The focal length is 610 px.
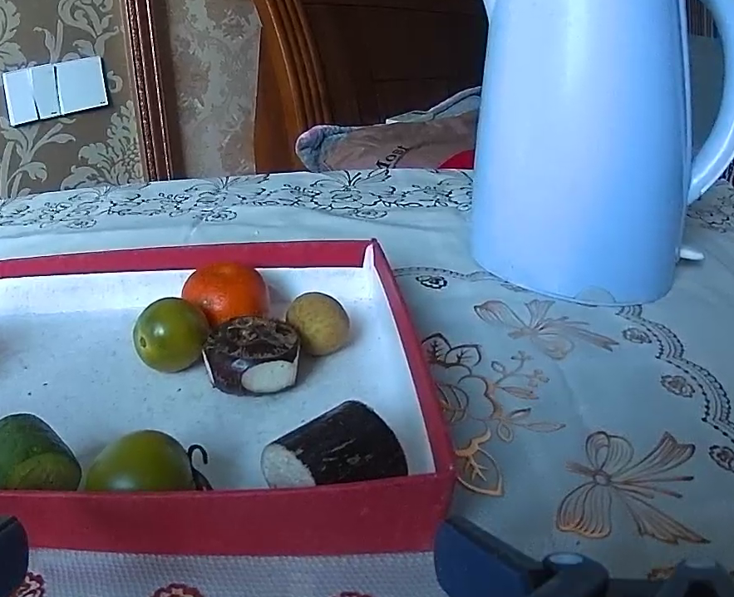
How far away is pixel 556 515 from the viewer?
0.204 m

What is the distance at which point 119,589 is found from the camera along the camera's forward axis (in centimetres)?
16.3

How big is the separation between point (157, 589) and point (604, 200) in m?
0.313

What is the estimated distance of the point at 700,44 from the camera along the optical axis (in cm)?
293.5

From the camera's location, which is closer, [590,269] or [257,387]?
[257,387]

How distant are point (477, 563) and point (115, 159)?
1049 millimetres

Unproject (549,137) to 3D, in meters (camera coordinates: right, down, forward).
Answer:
(0.111, -0.096, 0.351)

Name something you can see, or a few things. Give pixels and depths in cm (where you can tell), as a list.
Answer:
- dark brown chunk [252, 353]: 24.8 cm
- stem [205, 483]
- green round fruit [169, 335]: 26.1 cm
- pale blue kettle [595, 119]: 33.6 cm
- dark cylinder [337, 445]: 18.4 cm

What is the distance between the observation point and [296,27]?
1.156 metres

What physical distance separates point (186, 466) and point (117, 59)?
972mm

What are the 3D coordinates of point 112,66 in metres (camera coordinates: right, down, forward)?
(-0.413, -0.410, 0.950)

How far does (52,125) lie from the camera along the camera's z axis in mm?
894

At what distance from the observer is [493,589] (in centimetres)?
9.9

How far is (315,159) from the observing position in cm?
115.6

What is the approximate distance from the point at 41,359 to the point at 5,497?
0.143 m

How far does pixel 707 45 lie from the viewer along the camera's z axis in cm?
290.9

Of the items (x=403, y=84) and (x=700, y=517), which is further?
(x=403, y=84)

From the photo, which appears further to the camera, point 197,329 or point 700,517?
point 197,329
